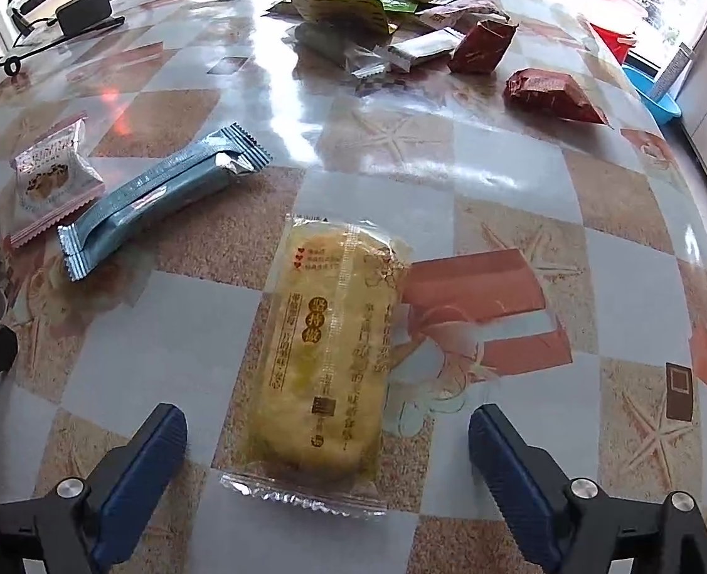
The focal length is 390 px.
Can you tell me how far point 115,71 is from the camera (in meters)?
0.220

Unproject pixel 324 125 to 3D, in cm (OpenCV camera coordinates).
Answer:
(-1.3, -8.0, 18.1)

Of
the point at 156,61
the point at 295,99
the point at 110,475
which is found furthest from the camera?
the point at 156,61

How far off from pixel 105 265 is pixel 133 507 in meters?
0.106

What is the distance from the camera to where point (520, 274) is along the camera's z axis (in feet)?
0.470

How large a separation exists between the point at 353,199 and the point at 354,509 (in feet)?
0.380

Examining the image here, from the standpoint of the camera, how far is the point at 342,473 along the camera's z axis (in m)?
0.105

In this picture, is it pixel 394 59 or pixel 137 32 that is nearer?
pixel 394 59

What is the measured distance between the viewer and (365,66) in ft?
0.655

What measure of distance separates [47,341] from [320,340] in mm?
112

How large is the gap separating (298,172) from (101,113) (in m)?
0.151

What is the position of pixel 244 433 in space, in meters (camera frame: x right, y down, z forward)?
(-0.033, 0.045, 0.110)

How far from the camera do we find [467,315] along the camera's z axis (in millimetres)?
133

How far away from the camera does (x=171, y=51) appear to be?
230 mm

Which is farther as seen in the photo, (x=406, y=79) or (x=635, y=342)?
(x=406, y=79)

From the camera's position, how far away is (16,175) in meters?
0.136

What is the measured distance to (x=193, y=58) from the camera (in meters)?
0.221

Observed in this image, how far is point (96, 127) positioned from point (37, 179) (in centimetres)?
6.3

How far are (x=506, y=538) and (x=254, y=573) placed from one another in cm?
7.8

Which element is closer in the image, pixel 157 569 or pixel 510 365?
pixel 157 569

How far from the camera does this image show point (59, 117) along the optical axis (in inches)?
7.63

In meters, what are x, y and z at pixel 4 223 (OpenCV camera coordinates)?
(-0.191, -0.038, 0.147)

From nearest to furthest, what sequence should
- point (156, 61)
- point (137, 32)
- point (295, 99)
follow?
point (295, 99) → point (156, 61) → point (137, 32)
